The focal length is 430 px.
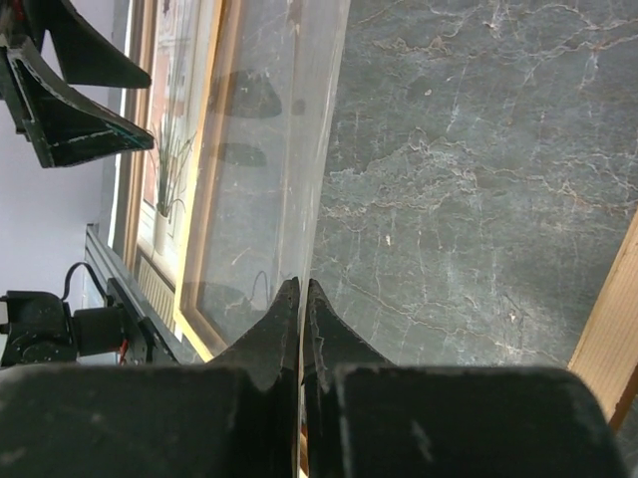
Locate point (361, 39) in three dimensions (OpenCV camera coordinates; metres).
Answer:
(0.024, -0.111, 0.240)

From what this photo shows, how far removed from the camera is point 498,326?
181mm

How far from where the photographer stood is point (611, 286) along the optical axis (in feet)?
0.488

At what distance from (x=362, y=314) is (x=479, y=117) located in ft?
0.388

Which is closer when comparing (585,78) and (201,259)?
(585,78)

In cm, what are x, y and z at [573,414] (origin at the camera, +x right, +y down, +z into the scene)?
(1.9, 1.3, 3.2)

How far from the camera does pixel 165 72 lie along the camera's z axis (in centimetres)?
46.6

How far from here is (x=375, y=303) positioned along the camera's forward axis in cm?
23.5

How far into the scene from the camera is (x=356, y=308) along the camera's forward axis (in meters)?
0.245

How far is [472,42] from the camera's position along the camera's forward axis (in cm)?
18.9

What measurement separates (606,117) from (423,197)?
0.080 meters

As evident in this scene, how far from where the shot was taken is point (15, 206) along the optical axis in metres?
0.730

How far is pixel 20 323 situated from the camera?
1.575 feet

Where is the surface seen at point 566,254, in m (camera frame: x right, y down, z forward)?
(0.091, 0.006, 0.161)

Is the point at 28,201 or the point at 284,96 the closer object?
the point at 284,96

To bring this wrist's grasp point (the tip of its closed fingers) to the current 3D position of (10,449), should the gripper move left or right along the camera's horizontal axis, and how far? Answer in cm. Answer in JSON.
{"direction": "left", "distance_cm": 1.6}

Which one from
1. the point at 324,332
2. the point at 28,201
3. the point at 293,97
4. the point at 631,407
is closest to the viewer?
the point at 324,332

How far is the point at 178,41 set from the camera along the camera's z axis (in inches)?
17.08

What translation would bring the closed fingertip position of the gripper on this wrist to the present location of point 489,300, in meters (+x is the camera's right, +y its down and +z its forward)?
(0.078, 0.009, 0.034)

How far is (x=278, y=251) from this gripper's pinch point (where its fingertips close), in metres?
0.159

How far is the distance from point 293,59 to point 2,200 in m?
0.676

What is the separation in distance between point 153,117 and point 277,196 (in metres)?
0.278

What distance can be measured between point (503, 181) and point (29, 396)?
0.180m

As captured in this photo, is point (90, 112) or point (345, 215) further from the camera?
point (90, 112)

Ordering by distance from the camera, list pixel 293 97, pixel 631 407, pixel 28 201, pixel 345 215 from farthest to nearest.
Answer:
1. pixel 28 201
2. pixel 293 97
3. pixel 345 215
4. pixel 631 407

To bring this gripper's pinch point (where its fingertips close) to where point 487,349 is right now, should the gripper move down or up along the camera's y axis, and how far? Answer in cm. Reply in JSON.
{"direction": "down", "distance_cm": 3.0}

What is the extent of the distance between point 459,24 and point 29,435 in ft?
0.703
